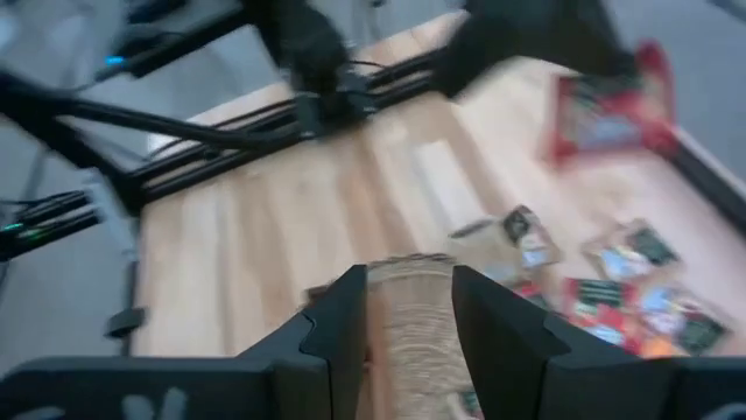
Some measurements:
fingertips—the red strawberry sachet at (614, 110) distance?
A. 309 millimeters
B. 180 millimeters
C. 104 millimeters
=> B.
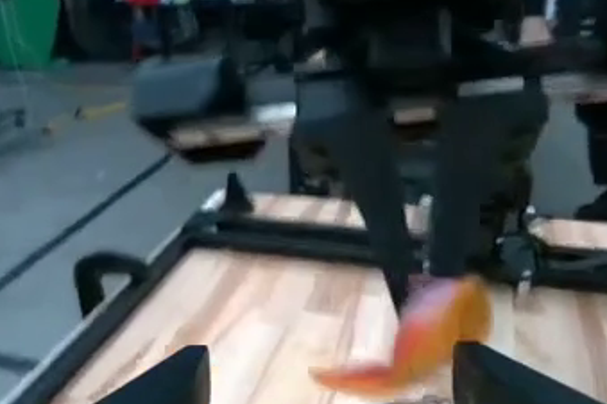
fingertips—the orange peach sachet at (444, 320) distance?
A. 60 millimeters
B. 32 millimeters
C. 111 millimeters
=> A.
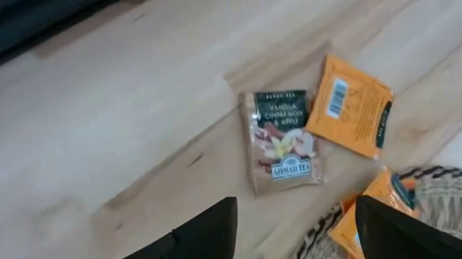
fingertips—the orange sachet at (354, 97) distance?
A. 150 millimeters
B. 257 millimeters
=> A.
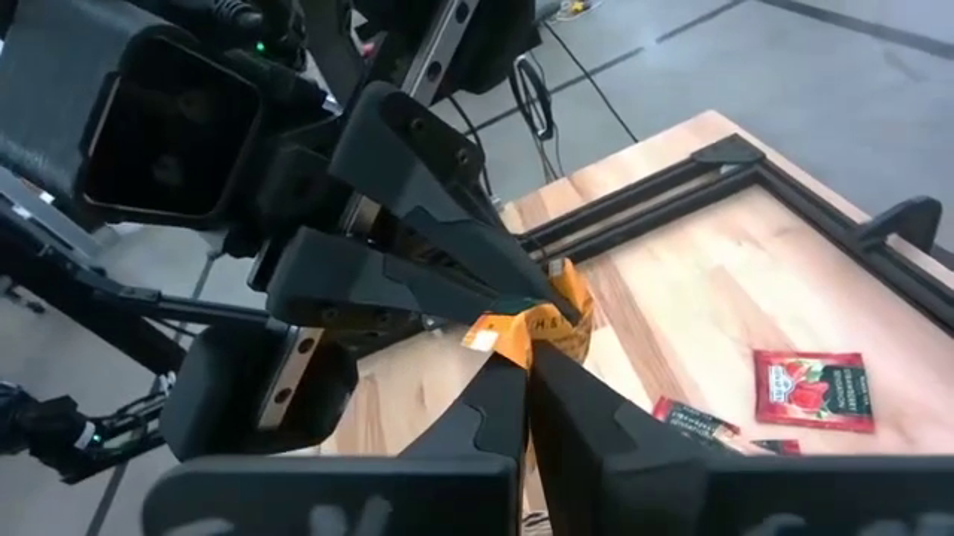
fingertips—the red sachet at (813, 395) distance?
A. 106 millimeters
B. 379 millimeters
C. 716 millimeters
D. 201 millimeters
=> B.
